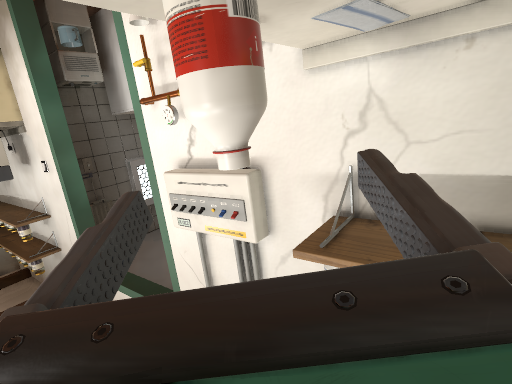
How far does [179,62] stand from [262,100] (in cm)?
7.5

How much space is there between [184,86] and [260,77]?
0.065 metres

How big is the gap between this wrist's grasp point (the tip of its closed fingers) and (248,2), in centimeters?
17.0

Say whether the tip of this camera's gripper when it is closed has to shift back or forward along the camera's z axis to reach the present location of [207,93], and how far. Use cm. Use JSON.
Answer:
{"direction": "forward", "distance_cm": 8.5}

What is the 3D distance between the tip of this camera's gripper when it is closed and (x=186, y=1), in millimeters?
165

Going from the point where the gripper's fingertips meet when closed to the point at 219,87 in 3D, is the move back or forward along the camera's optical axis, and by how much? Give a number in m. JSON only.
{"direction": "forward", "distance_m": 0.082}

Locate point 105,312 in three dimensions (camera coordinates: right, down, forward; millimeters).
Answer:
(-34, 27, 66)

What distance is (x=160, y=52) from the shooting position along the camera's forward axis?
43.61 inches

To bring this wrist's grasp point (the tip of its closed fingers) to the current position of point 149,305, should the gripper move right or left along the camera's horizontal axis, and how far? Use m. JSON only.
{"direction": "left", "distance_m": 0.020}

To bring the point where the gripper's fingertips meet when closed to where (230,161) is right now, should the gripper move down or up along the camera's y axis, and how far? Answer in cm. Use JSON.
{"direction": "up", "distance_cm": 2.6}

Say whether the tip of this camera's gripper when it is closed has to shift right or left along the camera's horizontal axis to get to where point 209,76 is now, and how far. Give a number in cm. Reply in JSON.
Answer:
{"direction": "left", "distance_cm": 3.3}

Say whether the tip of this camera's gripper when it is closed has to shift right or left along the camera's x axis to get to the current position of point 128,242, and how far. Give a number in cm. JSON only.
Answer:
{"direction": "left", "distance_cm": 5.4}

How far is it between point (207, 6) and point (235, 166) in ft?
0.423

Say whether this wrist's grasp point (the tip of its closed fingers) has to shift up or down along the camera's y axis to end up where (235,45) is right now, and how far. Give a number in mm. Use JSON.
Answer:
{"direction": "up", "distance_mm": 113}

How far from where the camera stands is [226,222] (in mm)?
1026

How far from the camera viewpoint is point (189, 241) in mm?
1331

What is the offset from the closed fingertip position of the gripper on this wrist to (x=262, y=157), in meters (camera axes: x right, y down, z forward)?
(0.025, -0.110, 0.803)

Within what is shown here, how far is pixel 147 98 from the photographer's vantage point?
111.9cm

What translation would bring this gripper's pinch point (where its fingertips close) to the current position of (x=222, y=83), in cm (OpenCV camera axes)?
(-2.3, -8.4, 8.2)

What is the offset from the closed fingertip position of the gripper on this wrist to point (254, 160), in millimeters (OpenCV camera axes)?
(-1, -103, 826)
